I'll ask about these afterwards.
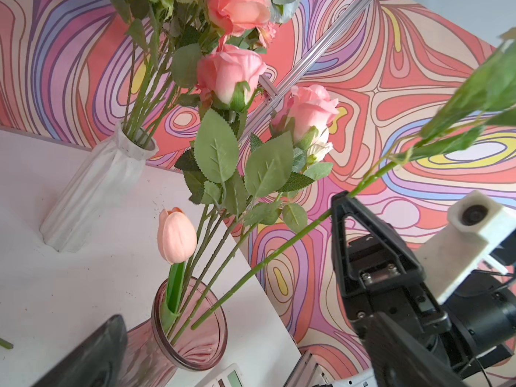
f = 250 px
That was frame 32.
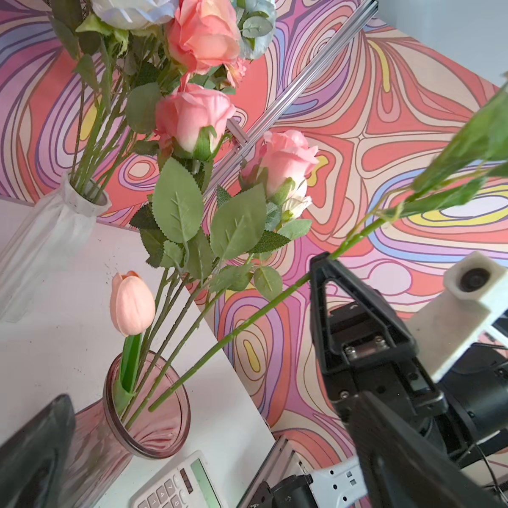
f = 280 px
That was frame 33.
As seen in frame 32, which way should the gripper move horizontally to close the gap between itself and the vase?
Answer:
Left
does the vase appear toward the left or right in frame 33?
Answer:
Left
